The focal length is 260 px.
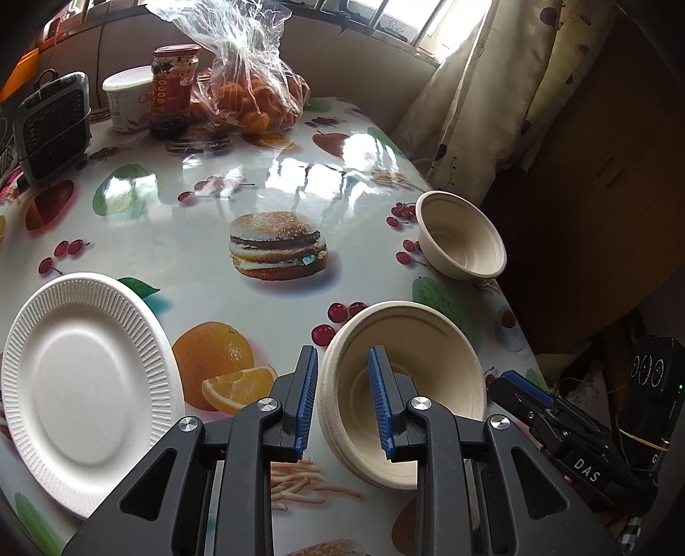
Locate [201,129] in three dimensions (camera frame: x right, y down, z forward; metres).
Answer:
(-0.205, -0.232, 0.297)

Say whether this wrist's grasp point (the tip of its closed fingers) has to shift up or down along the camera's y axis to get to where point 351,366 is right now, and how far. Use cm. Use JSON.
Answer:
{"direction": "down", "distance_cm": 2.1}

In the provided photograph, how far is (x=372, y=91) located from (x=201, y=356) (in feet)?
2.343

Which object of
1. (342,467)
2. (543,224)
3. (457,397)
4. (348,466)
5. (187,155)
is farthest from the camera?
(543,224)

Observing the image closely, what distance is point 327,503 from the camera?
0.139 meters

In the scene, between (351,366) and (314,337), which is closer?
(351,366)

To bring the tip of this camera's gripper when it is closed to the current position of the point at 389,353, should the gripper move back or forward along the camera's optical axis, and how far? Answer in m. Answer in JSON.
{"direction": "forward", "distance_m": 0.067}

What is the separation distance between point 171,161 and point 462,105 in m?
0.540

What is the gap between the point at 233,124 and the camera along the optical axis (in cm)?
29.5

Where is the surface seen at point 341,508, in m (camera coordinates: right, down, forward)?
(0.001, 0.159, 0.140)

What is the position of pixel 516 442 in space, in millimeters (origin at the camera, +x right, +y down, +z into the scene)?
(52, 45, 54)

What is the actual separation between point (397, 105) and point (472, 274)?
0.625 m

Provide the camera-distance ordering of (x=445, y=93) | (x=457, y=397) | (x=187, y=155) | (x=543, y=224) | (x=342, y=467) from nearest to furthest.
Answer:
(x=342, y=467) → (x=457, y=397) → (x=187, y=155) → (x=445, y=93) → (x=543, y=224)

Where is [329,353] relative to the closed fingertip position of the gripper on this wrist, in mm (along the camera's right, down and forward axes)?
(-6, 4, 21)

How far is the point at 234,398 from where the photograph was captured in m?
0.158

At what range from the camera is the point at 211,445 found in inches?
2.47

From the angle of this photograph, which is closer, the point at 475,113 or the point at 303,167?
the point at 303,167

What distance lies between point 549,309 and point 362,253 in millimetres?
864

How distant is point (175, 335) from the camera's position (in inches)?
6.40

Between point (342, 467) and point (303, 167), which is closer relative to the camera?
point (342, 467)

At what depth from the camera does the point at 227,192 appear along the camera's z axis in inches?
9.89

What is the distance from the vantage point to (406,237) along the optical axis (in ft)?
1.038

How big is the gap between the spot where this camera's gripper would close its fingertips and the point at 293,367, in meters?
0.071

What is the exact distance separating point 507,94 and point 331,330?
22.96 inches

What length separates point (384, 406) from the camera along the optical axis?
3.15 inches

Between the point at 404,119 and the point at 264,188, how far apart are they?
58.3 centimetres

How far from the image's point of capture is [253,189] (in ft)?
0.874
